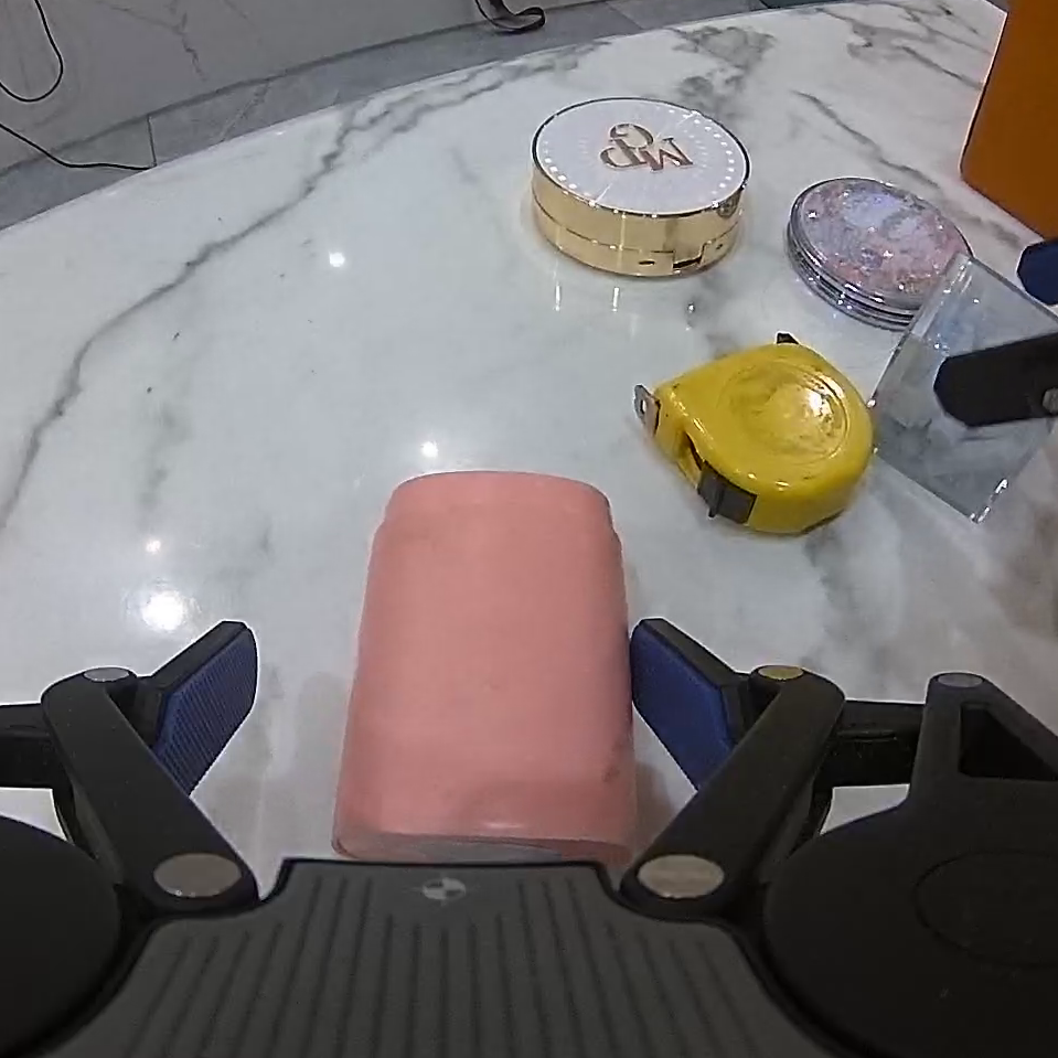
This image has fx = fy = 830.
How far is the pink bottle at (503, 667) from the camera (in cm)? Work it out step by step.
Real size ≈ 4.9 cm
Edges: (357, 663), (632, 672)
Size in pixels = √((632 − 357)² + (672 − 663)²) = 275 px
Depth = focal length × real size / size in pixels = 830 × 4.9 / 275 = 14.8 cm
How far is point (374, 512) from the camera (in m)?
0.219
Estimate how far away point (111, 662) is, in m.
0.196
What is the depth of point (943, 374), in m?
0.170
